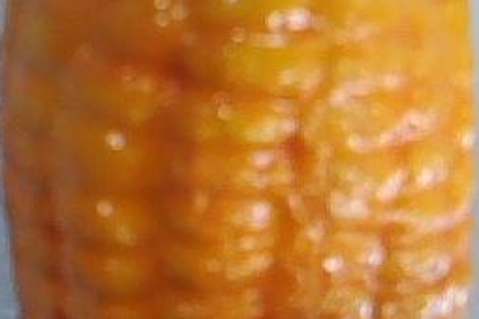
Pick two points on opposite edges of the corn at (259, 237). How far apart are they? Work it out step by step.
Real size ≈ 4.2 cm
Opposite edges: (12, 237), (468, 237)
Apparent size = 468 - 12 = 456 px
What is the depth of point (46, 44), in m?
0.079
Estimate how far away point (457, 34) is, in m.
0.084
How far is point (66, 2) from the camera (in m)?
0.078
